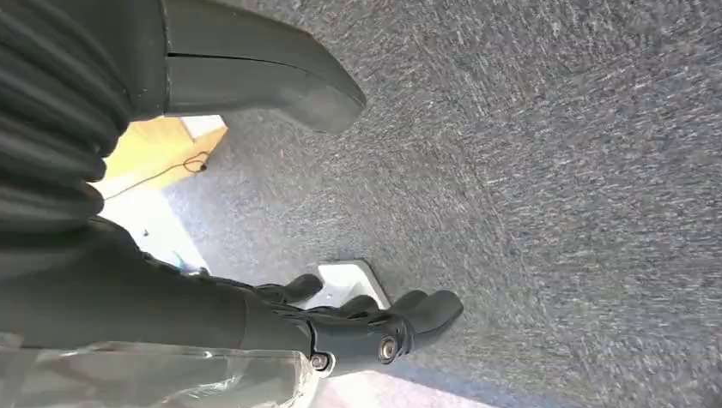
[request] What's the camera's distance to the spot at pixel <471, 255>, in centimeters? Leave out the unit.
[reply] 87.8
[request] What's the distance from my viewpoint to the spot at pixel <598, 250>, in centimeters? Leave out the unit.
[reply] 66.6
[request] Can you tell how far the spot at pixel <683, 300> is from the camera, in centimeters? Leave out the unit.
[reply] 61.1
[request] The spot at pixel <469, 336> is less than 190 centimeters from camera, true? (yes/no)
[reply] yes
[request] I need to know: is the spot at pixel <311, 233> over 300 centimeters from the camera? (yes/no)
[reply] no
